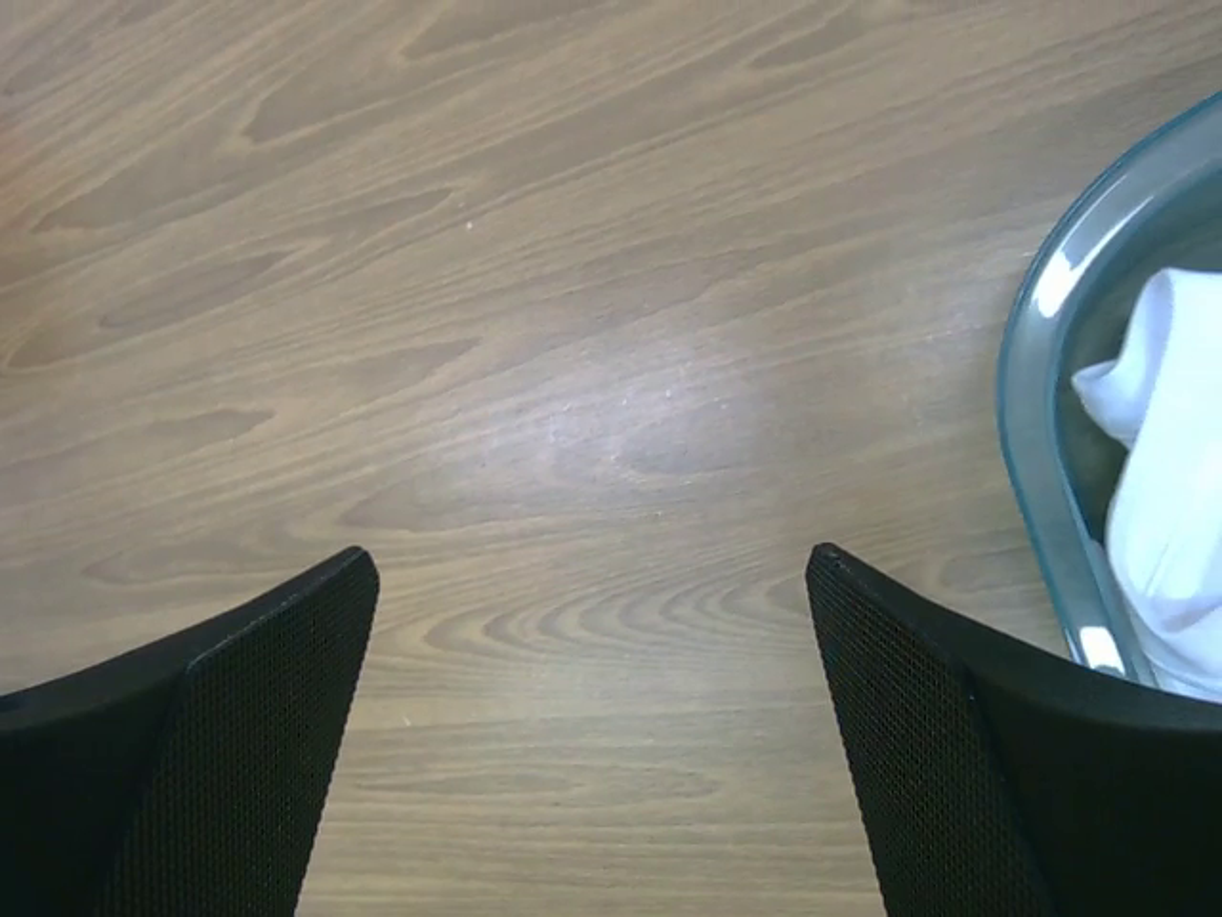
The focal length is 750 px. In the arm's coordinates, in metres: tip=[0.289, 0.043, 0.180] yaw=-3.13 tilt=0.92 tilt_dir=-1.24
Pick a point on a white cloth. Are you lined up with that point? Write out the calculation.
White cloth: at (1156, 396)
Where the gripper would land if lowered vertically: (763, 504)
Error right in the picture: about 0.122 m
Error up in the picture: about 0.036 m
Picture right, in the arm's axes = (cos(yaw), sin(yaw)) = (cos(-3.13), sin(-3.13)) = (-1.000, -0.012)
Picture up, in the arm's axes = (-sin(yaw), cos(yaw)) = (0.012, -1.000)
Move = error right * picture right + error up * picture up = 0.122 * (-1.000, -0.012) + 0.036 * (0.012, -1.000) = (-0.122, -0.037) m
New position = tip + move = (0.289, 0.043) + (-0.122, -0.037) = (0.167, 0.006) m
Length of the move = sqrt((-0.122)^2 + (-0.037)^2) = 0.127 m
Lined up (within 0.02 m)? 0.127 >= 0.02, so no
